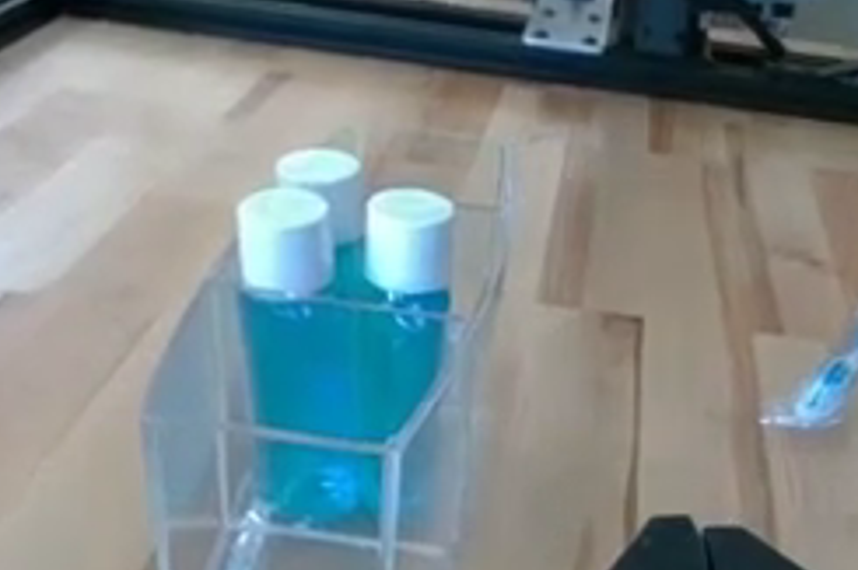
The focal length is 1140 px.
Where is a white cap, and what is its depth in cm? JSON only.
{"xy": [281, 215], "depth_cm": 26.5}
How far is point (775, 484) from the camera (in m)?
0.337
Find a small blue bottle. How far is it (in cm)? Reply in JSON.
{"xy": [295, 326], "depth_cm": 27.4}
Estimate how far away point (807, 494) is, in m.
0.336
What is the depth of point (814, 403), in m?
0.378
